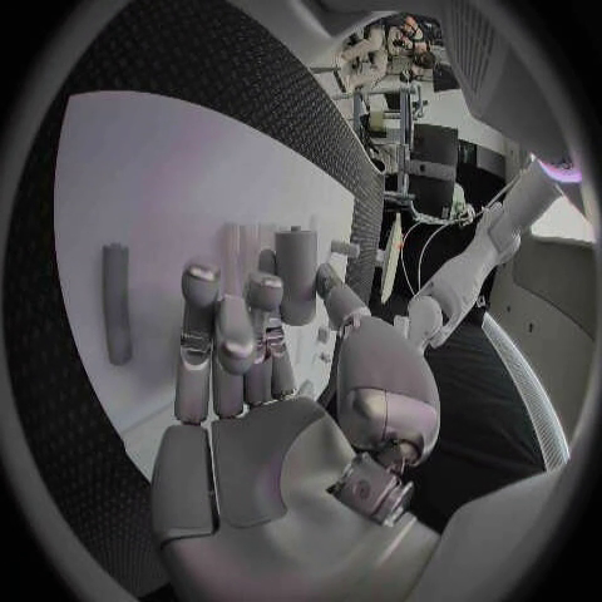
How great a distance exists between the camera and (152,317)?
83 mm

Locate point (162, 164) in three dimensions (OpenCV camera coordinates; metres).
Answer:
(-0.078, -0.062, 0.066)

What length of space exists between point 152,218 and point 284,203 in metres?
0.115

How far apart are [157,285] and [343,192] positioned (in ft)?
0.905

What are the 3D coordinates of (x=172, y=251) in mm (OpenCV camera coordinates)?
(-78, -24, 86)

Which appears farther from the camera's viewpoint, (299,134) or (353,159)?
(353,159)

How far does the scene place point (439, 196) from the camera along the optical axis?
2.726 ft

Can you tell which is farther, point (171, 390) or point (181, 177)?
point (171, 390)

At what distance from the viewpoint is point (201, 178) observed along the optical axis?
0.088m

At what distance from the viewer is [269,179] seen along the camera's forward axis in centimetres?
13.3

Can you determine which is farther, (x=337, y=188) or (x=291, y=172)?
(x=337, y=188)

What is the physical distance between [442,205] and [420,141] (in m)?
0.383

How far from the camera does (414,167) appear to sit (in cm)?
81.9

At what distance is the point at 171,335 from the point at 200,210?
0.071m

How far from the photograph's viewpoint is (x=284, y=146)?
0.136m

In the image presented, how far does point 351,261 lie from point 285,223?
0.246 metres

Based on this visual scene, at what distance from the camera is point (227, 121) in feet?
0.290

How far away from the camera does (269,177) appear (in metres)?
0.132

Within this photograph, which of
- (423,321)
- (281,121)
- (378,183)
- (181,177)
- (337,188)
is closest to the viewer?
(181,177)

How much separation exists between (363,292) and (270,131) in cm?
49.0

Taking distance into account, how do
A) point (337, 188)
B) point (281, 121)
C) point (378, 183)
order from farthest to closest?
point (378, 183) → point (337, 188) → point (281, 121)

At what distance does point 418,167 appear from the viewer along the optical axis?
2.644 feet

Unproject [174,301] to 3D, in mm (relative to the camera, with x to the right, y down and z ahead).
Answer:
(-81, 1, 94)
